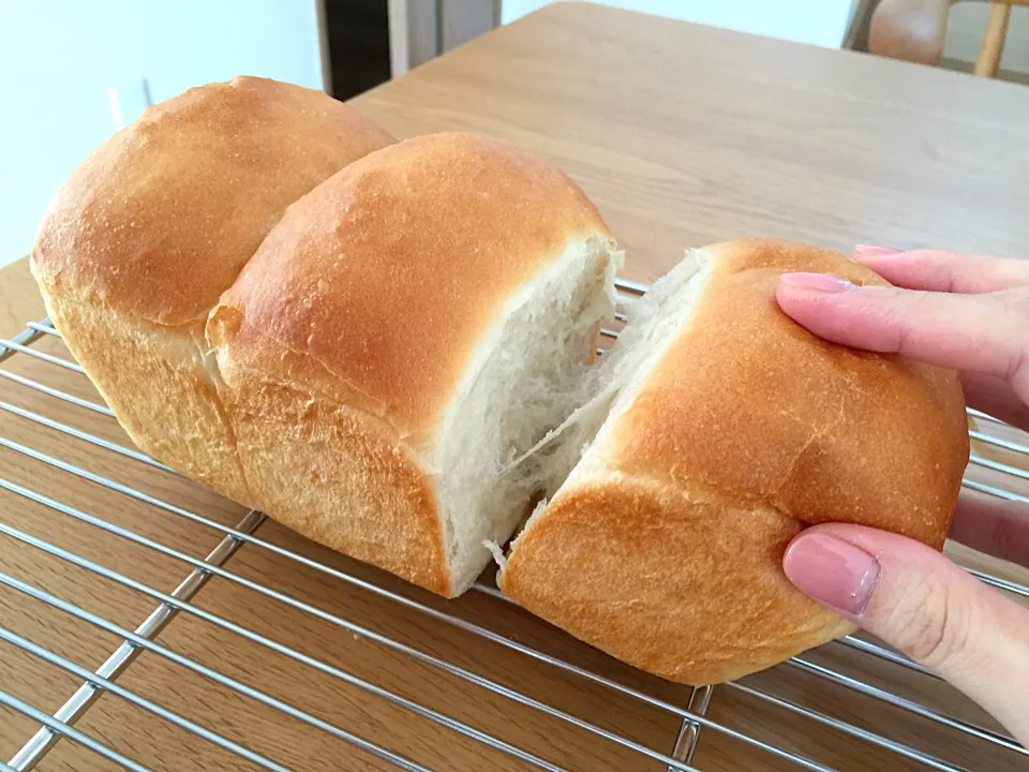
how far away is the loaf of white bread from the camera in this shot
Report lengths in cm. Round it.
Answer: 24 cm, roughly.
